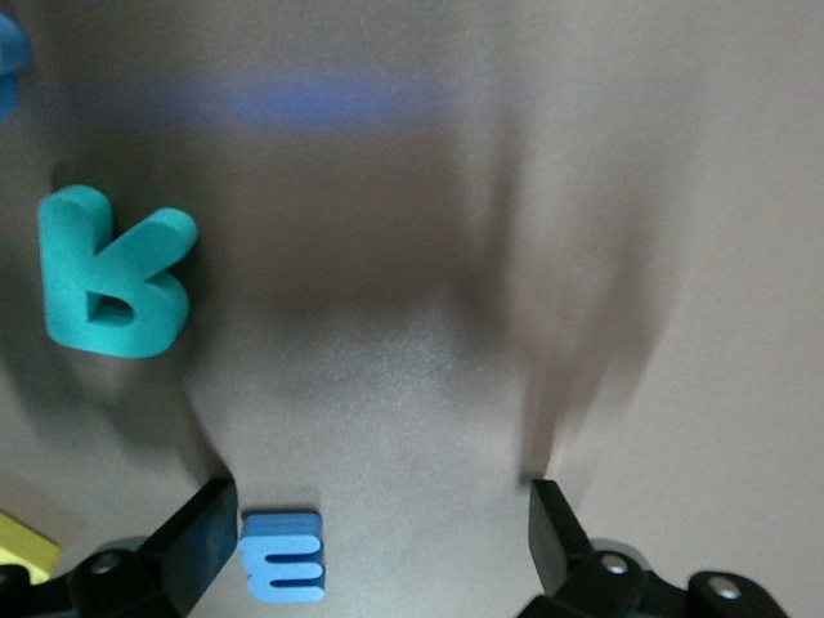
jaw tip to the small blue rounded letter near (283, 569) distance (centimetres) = 4
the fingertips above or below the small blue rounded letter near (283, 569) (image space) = above
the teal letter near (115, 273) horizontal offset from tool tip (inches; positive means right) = -2
